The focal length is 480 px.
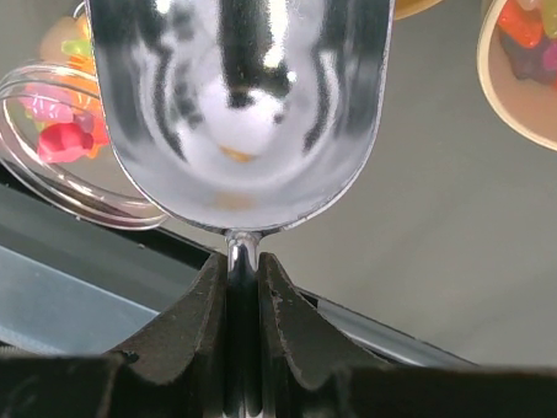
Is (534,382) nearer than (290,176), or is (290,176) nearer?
(534,382)

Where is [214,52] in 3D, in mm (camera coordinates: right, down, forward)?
(-13, -33, 99)

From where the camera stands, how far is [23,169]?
0.21 metres

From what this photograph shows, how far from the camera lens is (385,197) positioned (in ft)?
0.82

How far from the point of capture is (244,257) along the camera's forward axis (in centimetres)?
12.0

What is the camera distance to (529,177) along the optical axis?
8.42 inches

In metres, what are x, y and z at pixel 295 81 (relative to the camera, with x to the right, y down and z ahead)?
(0.004, -0.028, 0.104)

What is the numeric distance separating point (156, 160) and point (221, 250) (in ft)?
0.79

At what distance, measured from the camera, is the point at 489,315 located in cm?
31.9

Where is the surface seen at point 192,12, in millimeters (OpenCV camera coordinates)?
(-17, -39, 95)

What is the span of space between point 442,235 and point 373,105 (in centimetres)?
16.9

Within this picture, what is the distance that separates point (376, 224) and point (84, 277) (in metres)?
0.30

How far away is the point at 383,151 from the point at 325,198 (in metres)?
0.11

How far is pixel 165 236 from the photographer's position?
365mm

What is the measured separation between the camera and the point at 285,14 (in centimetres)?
9.5

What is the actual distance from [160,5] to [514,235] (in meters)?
0.22

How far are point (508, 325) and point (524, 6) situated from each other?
0.808 feet

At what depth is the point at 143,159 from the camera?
4.39 inches

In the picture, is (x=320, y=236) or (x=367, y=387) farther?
(x=320, y=236)

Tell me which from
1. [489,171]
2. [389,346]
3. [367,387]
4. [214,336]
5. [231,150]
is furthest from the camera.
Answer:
[389,346]

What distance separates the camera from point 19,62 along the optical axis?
0.24m

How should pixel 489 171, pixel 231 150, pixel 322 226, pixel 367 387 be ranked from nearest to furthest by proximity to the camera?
pixel 367 387 → pixel 231 150 → pixel 489 171 → pixel 322 226

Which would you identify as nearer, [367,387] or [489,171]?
[367,387]
